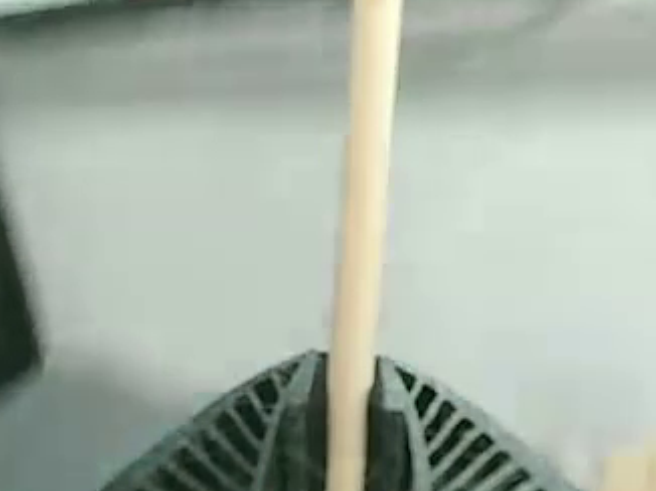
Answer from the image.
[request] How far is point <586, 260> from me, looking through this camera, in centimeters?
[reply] 45.5
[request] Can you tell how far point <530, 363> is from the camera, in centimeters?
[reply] 50.0
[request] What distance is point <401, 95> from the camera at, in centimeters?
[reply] 48.0
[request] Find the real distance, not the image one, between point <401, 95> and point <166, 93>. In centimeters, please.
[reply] 17.5
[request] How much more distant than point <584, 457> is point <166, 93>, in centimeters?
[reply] 7.9
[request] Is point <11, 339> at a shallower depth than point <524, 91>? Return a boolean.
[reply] False
